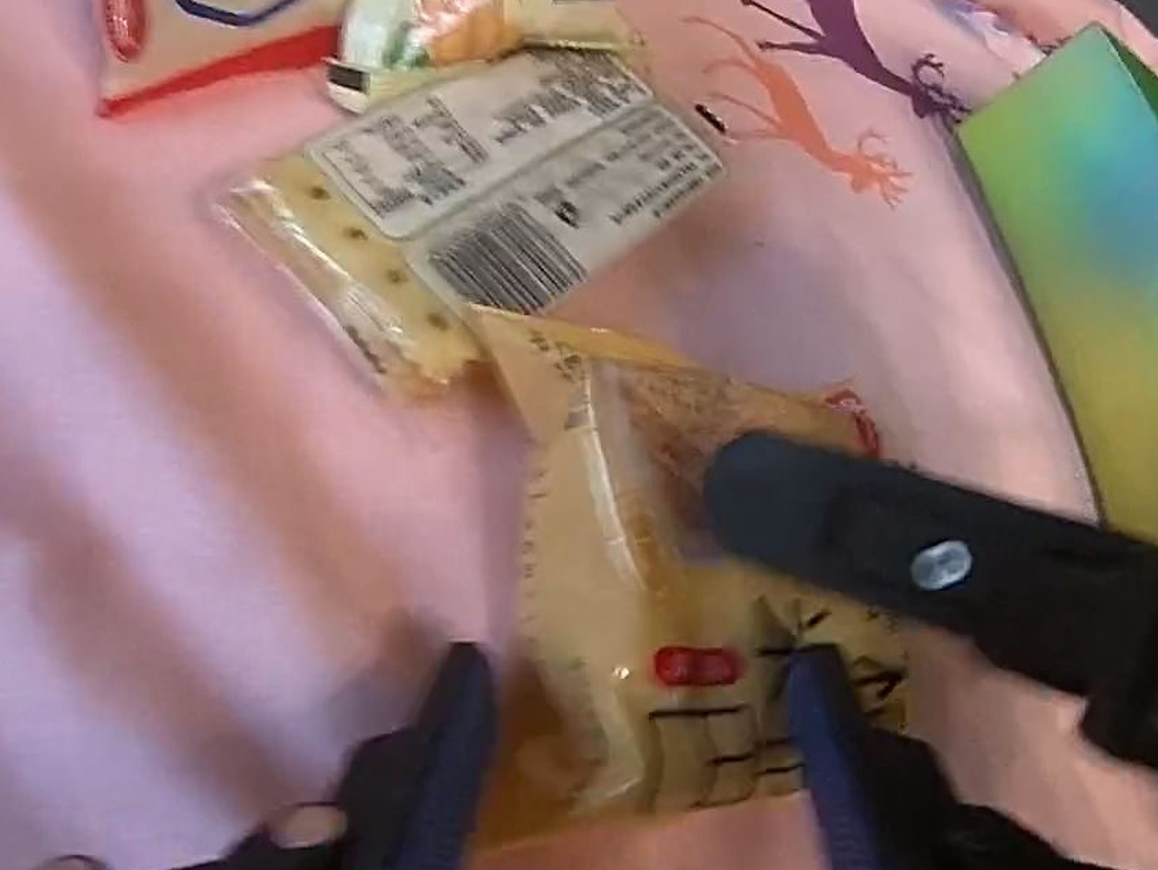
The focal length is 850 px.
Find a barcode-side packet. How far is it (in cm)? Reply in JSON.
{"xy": [499, 186], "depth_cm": 15.4}
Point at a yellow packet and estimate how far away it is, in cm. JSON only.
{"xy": [659, 646], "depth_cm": 11.7}
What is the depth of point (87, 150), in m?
0.127
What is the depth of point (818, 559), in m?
0.109
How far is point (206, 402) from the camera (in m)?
0.123
